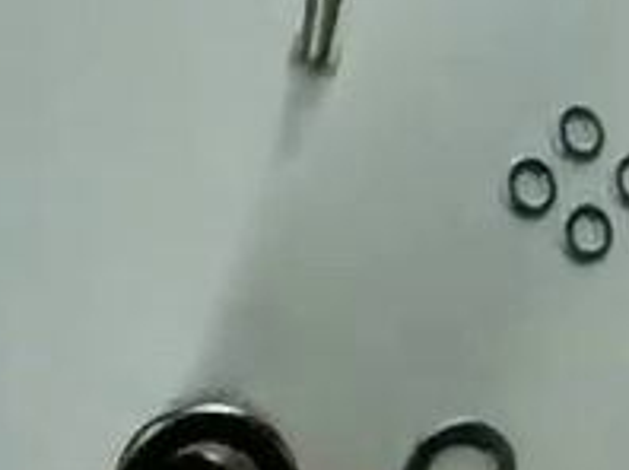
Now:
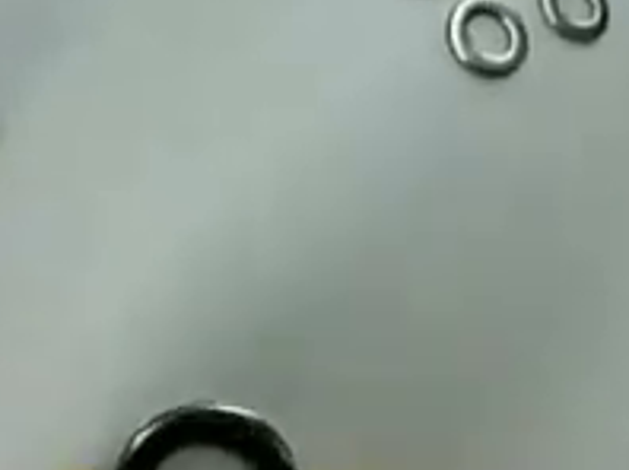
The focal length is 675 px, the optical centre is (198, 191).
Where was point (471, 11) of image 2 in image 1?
[569, 213]
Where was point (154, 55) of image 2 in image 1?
[379, 328]
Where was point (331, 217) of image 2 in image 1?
[517, 396]
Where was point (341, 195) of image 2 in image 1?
[519, 380]
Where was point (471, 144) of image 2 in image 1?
[588, 315]
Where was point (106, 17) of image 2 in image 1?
[336, 309]
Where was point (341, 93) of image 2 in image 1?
[504, 313]
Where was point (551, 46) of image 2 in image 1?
[624, 222]
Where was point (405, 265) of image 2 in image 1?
[565, 407]
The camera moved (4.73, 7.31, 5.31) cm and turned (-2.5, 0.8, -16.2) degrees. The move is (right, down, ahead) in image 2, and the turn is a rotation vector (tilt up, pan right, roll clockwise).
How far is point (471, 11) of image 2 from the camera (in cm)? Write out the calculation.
Match in image 1: (569, 213)
Lens distortion: too large to triangulate
Depth ≈ 13.9 cm
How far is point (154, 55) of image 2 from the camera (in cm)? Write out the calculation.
Match in image 1: (379, 328)
Lens distortion: too large to triangulate
Depth ≈ 13.9 cm
